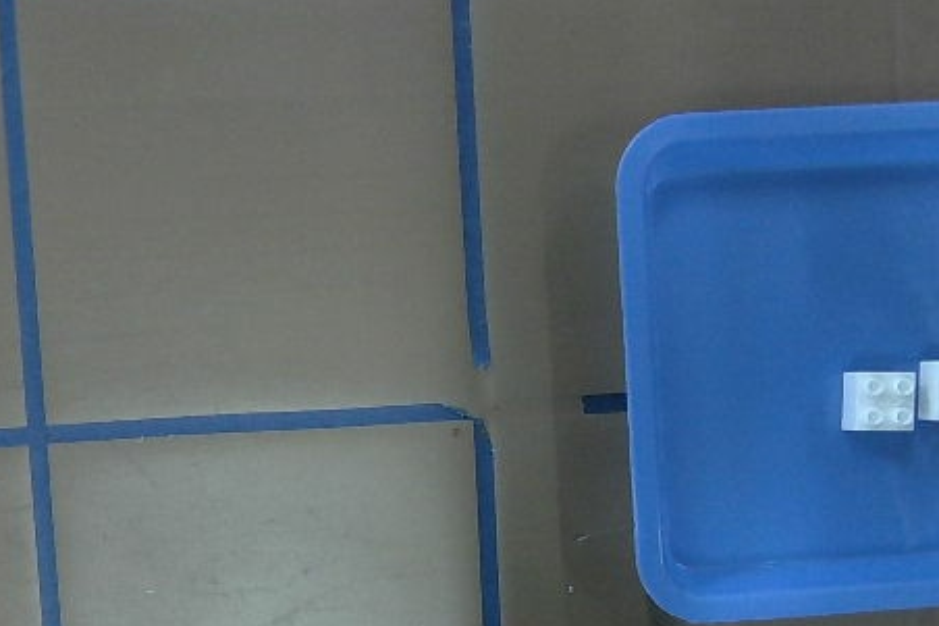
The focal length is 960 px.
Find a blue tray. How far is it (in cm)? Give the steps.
Pixel: (813, 244)
Edges: (876, 108), (898, 606)
Apparent size = √((898 - 876)² + (606 - 108)²) = 498 px
Physical size ≈ 26.1 cm
Distance = focal length × physical size / apparent size = 960 × 26.1 / 498 = 50.3 cm
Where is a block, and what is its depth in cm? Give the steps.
Pixel: (877, 396)
Edges: (878, 373), (878, 431)
Apparent size = 431 - 373 = 58 px
Physical size ≈ 3.1 cm
Distance = focal length × physical size / apparent size = 960 × 3.1 / 58 = 51.3 cm
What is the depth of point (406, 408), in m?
0.528
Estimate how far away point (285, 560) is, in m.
0.530
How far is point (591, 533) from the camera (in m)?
0.536
